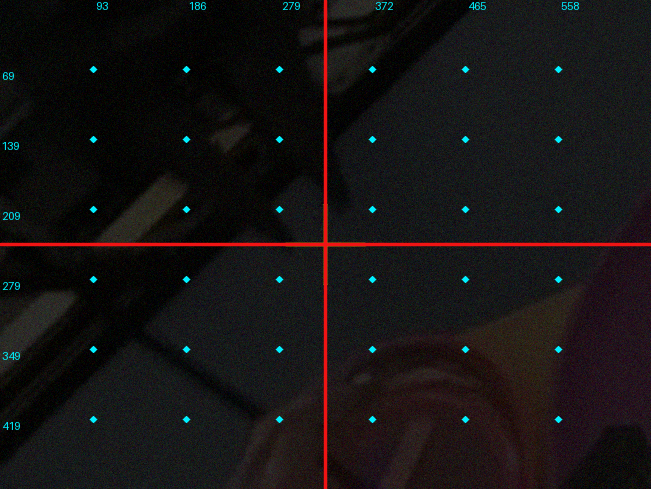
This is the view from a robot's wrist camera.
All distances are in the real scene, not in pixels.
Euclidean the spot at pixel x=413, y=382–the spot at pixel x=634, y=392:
121 mm.
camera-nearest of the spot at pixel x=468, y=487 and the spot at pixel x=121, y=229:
The spot at pixel x=468, y=487.
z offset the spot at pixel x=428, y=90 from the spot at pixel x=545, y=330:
267 mm.
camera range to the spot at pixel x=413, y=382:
374 mm.
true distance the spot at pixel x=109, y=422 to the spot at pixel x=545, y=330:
376 mm.
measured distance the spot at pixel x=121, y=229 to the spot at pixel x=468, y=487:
526 mm.
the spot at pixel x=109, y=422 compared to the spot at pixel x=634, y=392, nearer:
The spot at pixel x=634, y=392.
